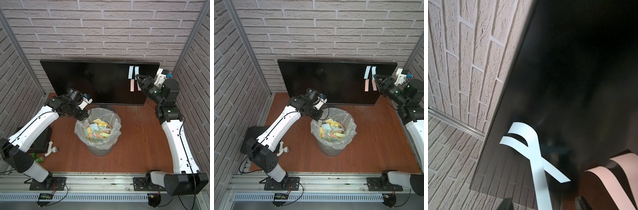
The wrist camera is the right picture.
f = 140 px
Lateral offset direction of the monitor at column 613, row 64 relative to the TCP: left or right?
right
